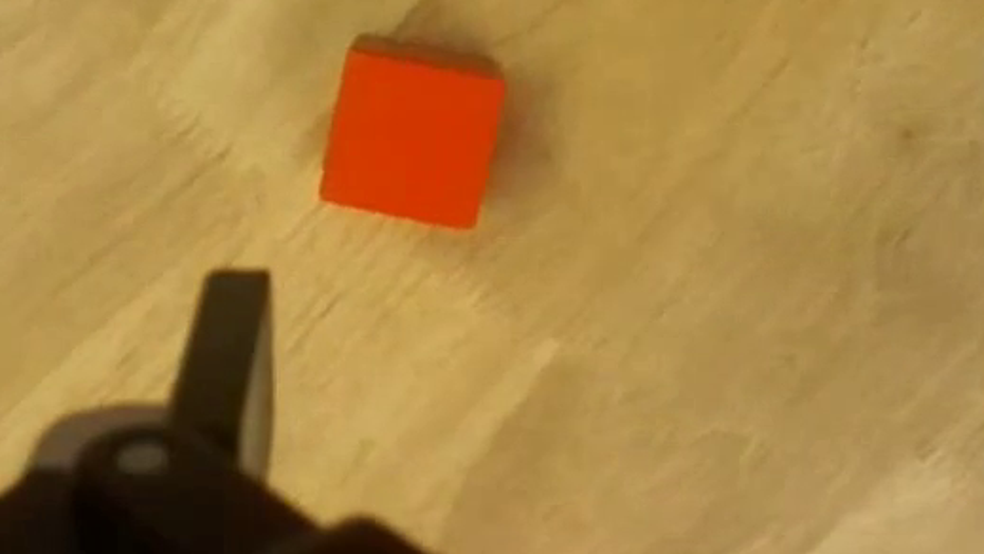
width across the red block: 3.4 cm.
